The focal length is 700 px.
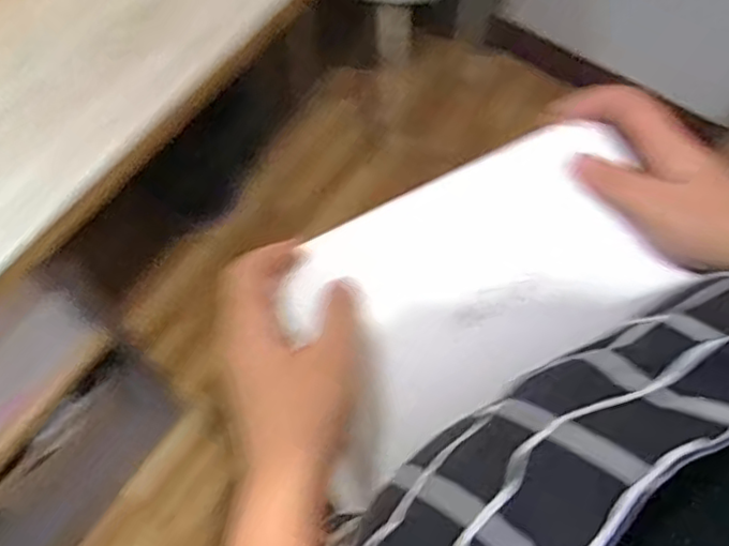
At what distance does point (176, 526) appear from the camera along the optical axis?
128.0cm

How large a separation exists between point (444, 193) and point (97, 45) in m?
0.52

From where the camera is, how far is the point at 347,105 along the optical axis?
66.26 inches

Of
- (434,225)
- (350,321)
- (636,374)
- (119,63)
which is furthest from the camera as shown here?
(119,63)

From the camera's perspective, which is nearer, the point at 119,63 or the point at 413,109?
the point at 119,63

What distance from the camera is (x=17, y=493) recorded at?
1094 mm

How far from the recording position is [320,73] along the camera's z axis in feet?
5.23

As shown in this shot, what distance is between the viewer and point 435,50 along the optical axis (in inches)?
70.11

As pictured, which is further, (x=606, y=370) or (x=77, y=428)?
(x=77, y=428)

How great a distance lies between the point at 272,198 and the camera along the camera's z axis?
70.87 inches

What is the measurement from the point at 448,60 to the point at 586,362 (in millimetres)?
1665

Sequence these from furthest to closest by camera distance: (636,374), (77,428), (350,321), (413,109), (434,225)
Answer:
(413,109) > (77,428) > (434,225) > (350,321) > (636,374)

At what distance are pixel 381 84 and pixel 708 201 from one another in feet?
4.35

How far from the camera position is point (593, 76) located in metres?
1.84

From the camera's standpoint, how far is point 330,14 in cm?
143.8

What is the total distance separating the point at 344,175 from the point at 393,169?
0.13 m

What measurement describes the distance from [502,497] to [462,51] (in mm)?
1698

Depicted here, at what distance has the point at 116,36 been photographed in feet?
2.52

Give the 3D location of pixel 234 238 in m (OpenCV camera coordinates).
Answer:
(-0.343, -0.092, 1.825)

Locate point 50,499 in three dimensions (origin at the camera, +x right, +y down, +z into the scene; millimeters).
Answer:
(-532, 384, 1170)

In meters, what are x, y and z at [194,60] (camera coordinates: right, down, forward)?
(-0.202, -0.253, 0.825)

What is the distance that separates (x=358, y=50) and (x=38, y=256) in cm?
93.6

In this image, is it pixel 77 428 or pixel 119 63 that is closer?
pixel 119 63
